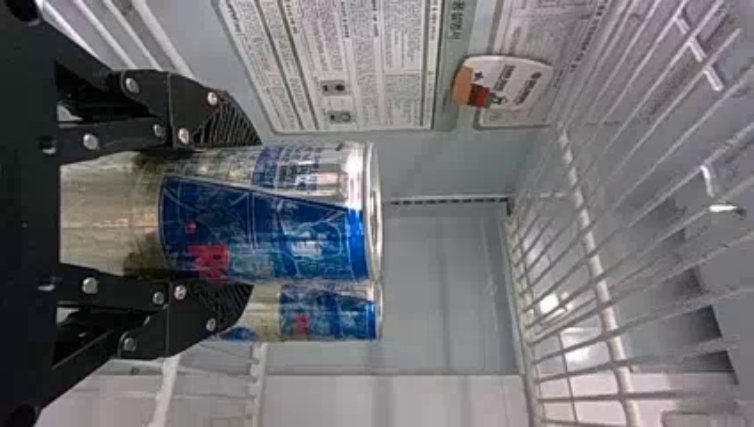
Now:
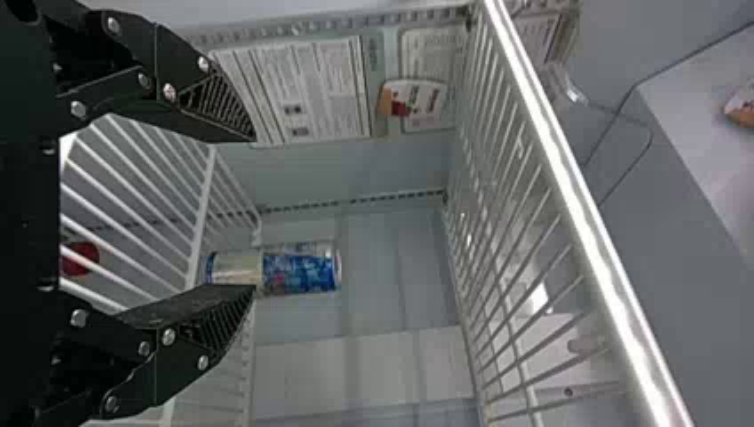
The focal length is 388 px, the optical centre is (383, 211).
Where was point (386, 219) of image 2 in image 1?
[433, 226]
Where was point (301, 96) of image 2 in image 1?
[346, 71]
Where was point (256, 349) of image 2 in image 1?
[267, 379]
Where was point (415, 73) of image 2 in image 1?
[511, 48]
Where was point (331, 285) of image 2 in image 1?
[371, 336]
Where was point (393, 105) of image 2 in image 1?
[472, 91]
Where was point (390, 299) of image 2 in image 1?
[432, 328]
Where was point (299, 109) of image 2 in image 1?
[342, 87]
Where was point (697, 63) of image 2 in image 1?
out of view
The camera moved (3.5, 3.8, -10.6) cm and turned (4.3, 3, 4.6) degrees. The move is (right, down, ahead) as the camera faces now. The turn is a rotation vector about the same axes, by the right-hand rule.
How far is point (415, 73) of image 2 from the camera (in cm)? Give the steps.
Same point in image 1: (511, 48)
Lens distortion: small
Without the rotation = (511, 48) rotated by (-4.3, -3, -4.6) degrees = (474, 75)
Disparity in x = 474 − 415 = 59 px
Pixels from centre = 474 − 383 = 91 px
Depth = (focal length × move right − pixels from centre × move ahead) / disparity = (388 × 3.5 − 91 × (-10.6)) / 59 = (1358 − (-964.6)) / 59 = 2322.6 / 59 = 39.4 cm
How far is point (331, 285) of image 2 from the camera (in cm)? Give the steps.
Same point in image 1: (371, 336)
Lens distortion: small
Without the rotation = (371, 336) rotated by (-4.3, -3, -4.6) degrees = (362, 371)
Disparity in y = 371 − 285 = 86 px
Pixels from centre = 371 − 211 = 160 px
Depth = (focal length × move down − pixels from centre × move ahead) / disparity = (388 × 3.8 − 160 × (-10.6)) / 86 = (1474.4 − (-1696)) / 86 = 3170.4 / 86 = 36.9 cm
